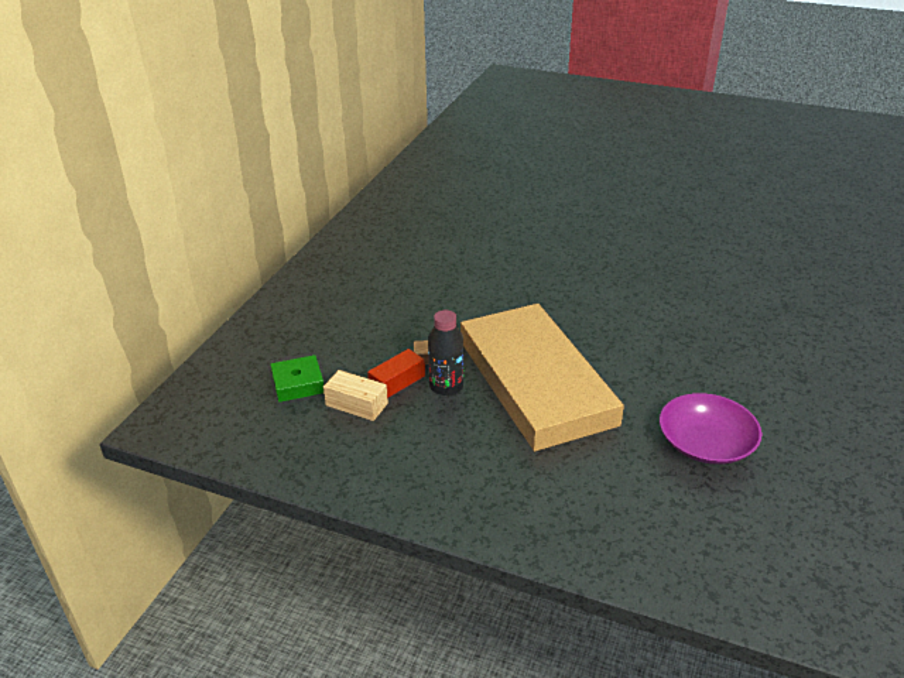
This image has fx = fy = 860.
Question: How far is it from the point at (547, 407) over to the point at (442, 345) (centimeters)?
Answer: 16.2

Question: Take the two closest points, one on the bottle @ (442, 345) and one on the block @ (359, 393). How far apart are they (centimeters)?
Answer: 6.6

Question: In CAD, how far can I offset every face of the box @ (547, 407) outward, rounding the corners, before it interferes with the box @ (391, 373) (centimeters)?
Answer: 7.7

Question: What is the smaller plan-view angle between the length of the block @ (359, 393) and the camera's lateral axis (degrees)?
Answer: 26

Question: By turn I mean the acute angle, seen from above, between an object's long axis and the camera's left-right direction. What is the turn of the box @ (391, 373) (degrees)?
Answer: 43

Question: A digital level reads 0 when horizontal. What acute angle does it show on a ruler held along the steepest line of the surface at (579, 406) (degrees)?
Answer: 0

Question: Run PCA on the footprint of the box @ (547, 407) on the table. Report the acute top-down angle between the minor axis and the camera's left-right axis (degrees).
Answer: 21

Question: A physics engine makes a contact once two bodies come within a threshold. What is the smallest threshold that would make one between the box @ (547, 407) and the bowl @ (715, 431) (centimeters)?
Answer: 4.8

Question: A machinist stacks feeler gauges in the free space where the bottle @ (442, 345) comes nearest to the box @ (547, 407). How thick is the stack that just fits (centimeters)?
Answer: 3.1

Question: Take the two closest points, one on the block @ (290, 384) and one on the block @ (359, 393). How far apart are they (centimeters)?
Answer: 1.6

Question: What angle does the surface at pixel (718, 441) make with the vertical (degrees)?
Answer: 90

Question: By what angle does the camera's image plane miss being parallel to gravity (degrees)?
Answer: 37

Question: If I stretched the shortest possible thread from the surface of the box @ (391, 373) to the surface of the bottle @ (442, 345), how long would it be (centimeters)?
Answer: 1.2

